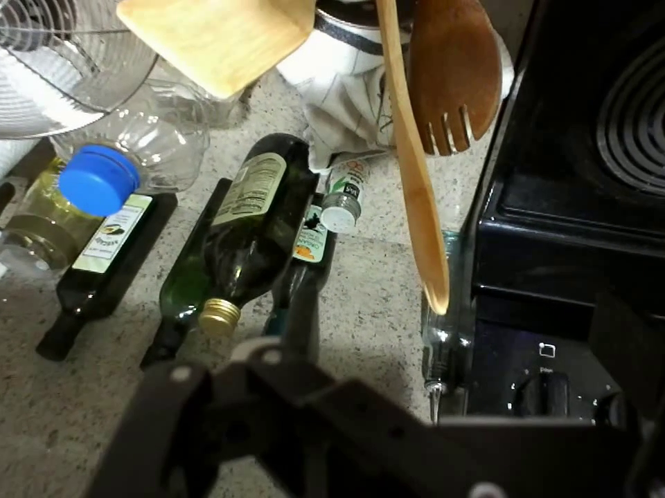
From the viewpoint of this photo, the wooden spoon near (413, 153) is 25.4 centimeters away.
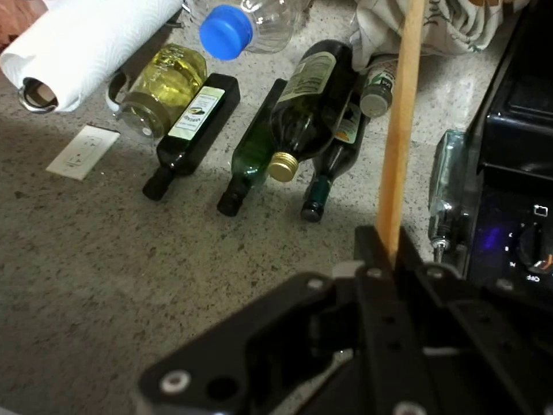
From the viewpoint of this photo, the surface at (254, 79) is 76.1 centimeters away.
